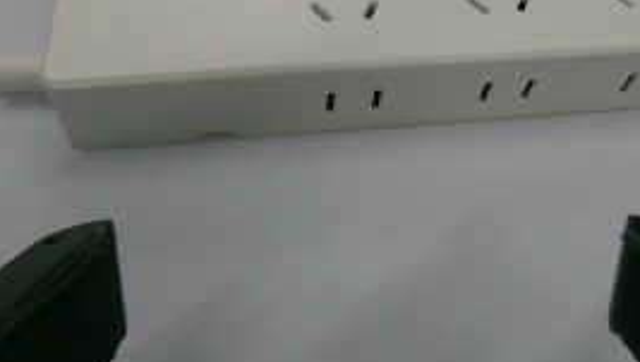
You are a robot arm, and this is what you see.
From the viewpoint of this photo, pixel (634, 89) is 0.157 m away.
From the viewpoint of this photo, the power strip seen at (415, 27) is 0.142 m away.
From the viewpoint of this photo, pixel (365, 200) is 0.140 m away.
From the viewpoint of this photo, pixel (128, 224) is 0.132 m away.
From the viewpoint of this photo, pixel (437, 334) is 0.120 m away.
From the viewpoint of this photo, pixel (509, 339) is 0.121 m away.
